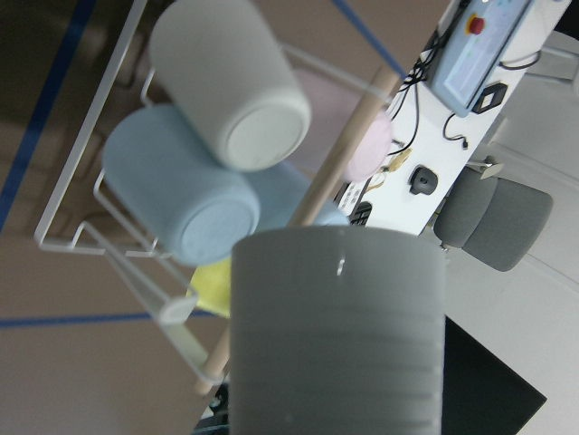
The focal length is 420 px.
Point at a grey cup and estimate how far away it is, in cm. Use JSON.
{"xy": [336, 334], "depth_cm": 10.4}
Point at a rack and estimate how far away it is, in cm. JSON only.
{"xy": [72, 208], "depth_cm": 34.4}
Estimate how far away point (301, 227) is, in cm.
11.1
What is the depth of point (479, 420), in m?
0.554
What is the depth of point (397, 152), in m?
0.835
